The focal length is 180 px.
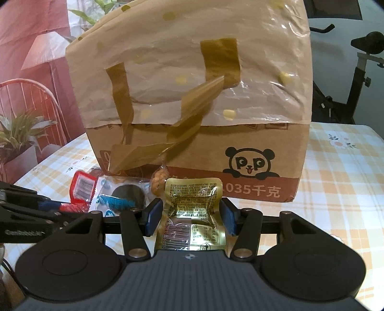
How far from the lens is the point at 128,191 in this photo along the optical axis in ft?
0.676

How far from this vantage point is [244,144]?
15.5cm

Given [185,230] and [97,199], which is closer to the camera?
[185,230]

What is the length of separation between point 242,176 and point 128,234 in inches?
5.19

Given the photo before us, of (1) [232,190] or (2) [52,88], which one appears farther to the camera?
(2) [52,88]

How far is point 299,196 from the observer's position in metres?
0.172

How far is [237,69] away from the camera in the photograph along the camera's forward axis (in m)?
0.121

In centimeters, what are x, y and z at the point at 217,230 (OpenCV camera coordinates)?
(2.0, 5.4, 12.4)

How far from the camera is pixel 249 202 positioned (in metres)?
0.182

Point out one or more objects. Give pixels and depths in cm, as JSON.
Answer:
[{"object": "gold pouch", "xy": [193, 215], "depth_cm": 13.1}]

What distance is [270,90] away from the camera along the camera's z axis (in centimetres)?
11.9

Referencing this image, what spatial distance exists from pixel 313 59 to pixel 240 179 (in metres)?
1.381

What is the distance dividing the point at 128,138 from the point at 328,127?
0.399 m

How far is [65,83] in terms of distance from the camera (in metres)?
0.491

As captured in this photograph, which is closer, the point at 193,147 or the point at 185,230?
the point at 185,230

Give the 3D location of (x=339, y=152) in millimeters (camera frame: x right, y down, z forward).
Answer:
(249, -10, 223)

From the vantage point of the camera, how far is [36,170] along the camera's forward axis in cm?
37.0

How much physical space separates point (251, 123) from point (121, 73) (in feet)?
0.446
